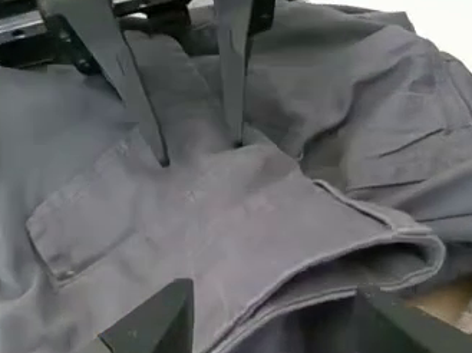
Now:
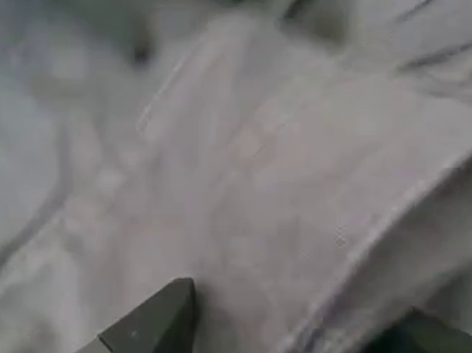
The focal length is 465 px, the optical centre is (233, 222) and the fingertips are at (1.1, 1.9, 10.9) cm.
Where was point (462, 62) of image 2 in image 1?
[395, 194]
